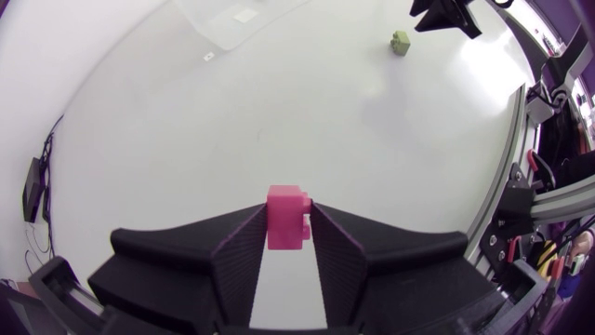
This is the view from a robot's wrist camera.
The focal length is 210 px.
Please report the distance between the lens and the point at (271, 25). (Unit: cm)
Maybe 34.3 cm.

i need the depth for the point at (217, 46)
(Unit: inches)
About 13.4 in from the camera.

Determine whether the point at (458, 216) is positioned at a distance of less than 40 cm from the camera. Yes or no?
yes

